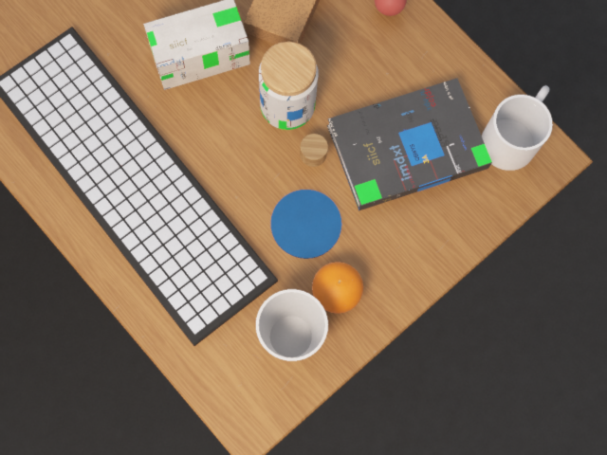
> Could you estimate how far the keyboard at pixel <135, 186> is from the camera?
Options: 247 cm | 61 cm | 123 cm
123 cm
> Could you estimate how far the spot at <228, 371> is from the camera?
Options: 119 cm | 243 cm
119 cm
> Could you estimate how far the spot at <487, 36> is from the camera?
Options: 197 cm | 101 cm | 26 cm | 51 cm
197 cm
